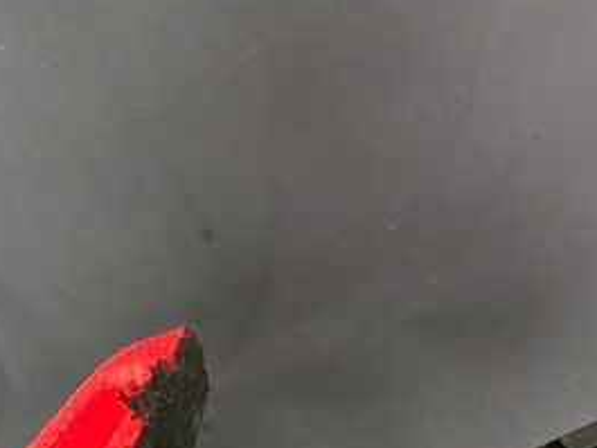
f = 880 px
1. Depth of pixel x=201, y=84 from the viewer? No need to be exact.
Looks like 7 inches.
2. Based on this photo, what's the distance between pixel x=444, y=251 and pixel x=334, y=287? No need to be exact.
Estimated: 1 inch.
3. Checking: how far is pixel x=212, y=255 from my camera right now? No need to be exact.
Around 7 inches.
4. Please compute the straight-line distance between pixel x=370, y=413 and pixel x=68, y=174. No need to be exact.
I'd say 3 inches.
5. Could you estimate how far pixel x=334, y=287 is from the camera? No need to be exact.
Roughly 8 inches.
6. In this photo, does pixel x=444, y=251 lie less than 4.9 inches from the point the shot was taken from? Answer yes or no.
no
